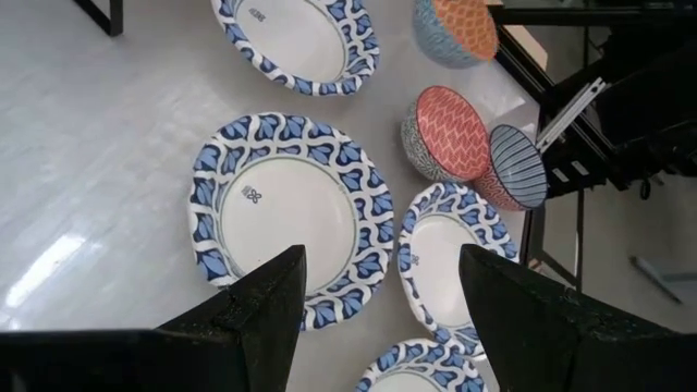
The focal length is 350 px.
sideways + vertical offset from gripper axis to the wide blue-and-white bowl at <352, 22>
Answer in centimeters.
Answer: You'd move 1 cm to the left and 11 cm up.
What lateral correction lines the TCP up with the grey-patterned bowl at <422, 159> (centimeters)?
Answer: 7 cm to the right, roughly.
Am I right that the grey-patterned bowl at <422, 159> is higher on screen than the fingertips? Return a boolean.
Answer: True.
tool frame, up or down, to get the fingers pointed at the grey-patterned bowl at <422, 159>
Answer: To aim directly at the grey-patterned bowl at <422, 159>, the end effector must shift, in its own frame, down.
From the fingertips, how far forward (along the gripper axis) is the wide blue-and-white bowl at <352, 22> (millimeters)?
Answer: 371 mm.
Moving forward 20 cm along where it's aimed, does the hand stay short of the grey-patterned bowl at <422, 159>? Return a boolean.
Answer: True
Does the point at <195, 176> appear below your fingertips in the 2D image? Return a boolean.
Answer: False.
